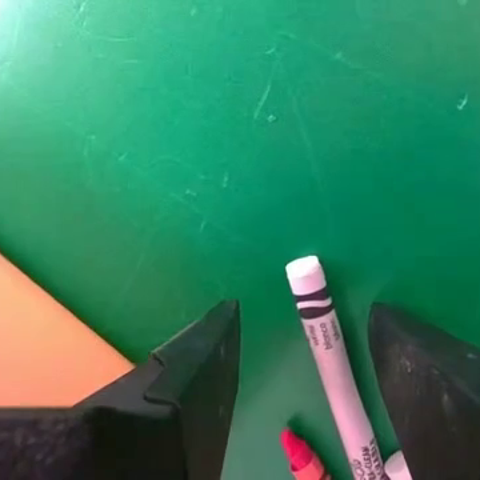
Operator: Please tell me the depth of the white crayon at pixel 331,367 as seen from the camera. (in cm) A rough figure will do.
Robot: 10 centimeters
